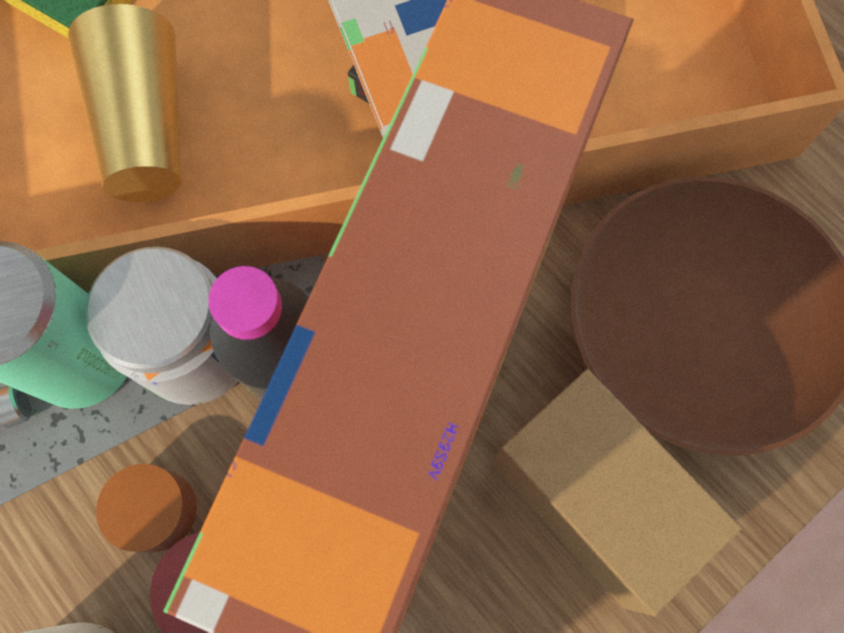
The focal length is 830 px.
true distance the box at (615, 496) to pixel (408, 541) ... 10.0 inches
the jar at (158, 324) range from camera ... 17.0 inches
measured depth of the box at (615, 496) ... 16.9 inches
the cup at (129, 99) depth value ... 19.8 inches
